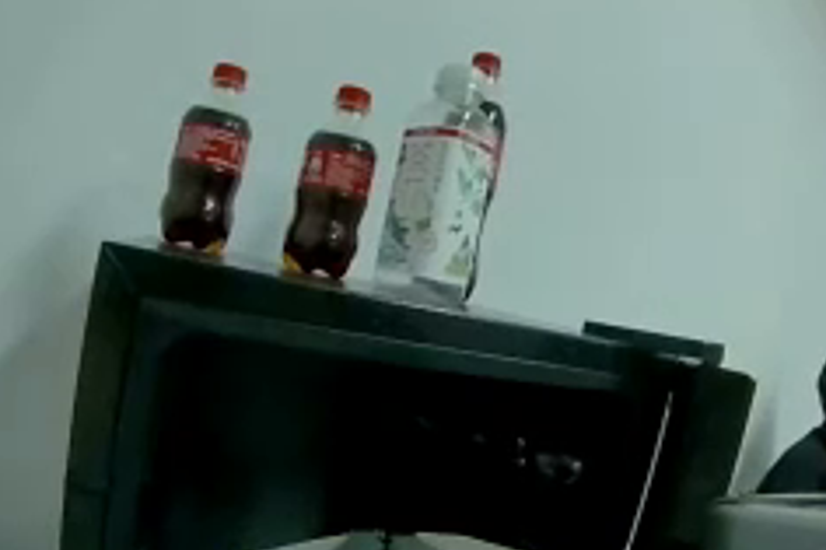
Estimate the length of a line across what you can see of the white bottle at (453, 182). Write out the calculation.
Actual size ≈ 6.7 cm
Opposite edges: (398, 171), (487, 190)
Size in pixels = √((487 − 398)² + (190 − 171)²) = 91 px
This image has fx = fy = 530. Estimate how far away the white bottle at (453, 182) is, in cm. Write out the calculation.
Distance from the camera = focal length × actual size ÷ size in pixels = 530 × 6.7 ÷ 91 = 39.0 cm
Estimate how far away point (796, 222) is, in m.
1.272
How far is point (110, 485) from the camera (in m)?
0.222
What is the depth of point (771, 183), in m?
1.186
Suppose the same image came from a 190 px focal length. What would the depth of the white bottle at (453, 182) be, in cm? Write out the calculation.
Distance from the camera = focal length × actual size ÷ size in pixels = 190 × 6.7 ÷ 91 = 14.0 cm
